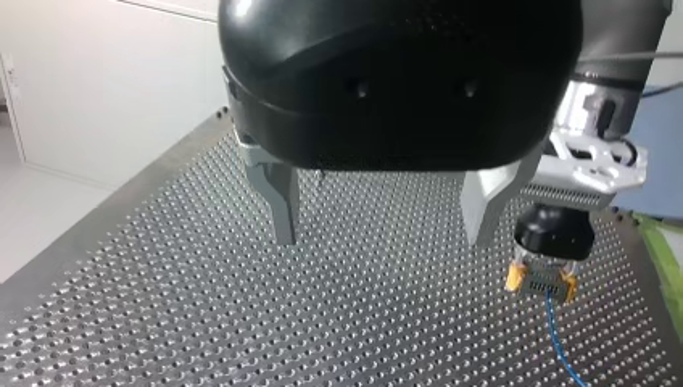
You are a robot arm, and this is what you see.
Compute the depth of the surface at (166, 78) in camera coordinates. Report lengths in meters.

Its depth is about 1.488 m.

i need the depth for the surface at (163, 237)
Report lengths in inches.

I'd estimate 25.1 in.

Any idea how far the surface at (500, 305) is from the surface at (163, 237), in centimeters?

44.7 cm or so.

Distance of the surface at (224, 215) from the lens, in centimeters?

That's 69.8 cm.

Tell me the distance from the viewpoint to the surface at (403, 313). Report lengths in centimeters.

Around 60.0 cm.

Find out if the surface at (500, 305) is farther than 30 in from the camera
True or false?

False

